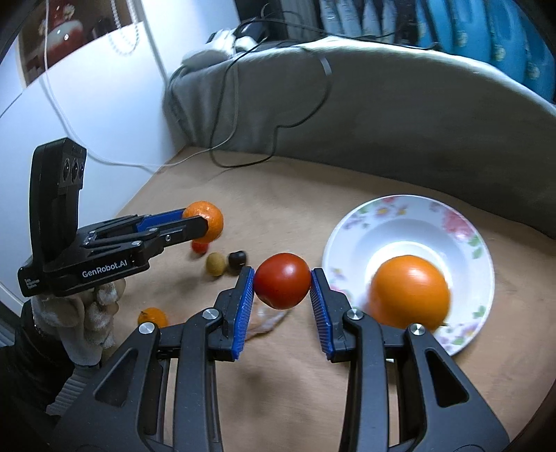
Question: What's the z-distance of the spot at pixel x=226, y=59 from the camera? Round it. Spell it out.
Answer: Thirty centimetres.

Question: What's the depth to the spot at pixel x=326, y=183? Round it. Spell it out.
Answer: Thirty centimetres.

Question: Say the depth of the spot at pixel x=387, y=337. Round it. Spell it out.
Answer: Six centimetres.

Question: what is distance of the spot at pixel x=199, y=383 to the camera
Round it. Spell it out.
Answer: Four centimetres.

